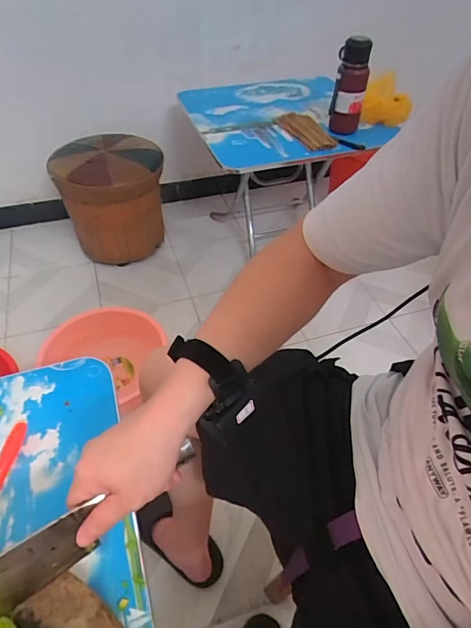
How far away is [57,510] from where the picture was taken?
47.8cm

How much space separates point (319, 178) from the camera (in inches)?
55.56

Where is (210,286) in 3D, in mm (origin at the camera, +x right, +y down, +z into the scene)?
(-84, -94, 1394)

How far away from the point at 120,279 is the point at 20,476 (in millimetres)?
959

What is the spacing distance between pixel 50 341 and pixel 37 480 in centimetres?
65.8

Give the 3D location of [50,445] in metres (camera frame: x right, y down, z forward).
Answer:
(-0.242, 0.172, 0.535)

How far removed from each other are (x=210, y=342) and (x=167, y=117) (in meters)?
1.21

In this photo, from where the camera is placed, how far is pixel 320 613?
0.40 metres

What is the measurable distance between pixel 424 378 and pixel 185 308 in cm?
101.4

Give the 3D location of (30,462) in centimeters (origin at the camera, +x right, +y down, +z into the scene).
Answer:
(-26.0, 18.9, 51.9)

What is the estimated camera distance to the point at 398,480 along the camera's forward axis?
37.0 cm

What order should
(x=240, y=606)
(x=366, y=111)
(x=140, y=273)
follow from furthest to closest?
(x=140, y=273) > (x=366, y=111) > (x=240, y=606)

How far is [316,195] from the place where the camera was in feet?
4.70

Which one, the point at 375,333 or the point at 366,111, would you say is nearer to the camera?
the point at 366,111

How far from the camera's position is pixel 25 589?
1.140ft

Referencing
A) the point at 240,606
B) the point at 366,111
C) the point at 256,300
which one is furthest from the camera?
the point at 366,111

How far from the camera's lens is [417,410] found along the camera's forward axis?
0.37 m

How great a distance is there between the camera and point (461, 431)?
11.97 inches

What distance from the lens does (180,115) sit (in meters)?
1.36

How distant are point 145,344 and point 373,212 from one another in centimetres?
96.4

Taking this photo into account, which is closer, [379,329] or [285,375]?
[285,375]

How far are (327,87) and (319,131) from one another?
10.17 inches

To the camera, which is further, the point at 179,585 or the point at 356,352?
the point at 356,352
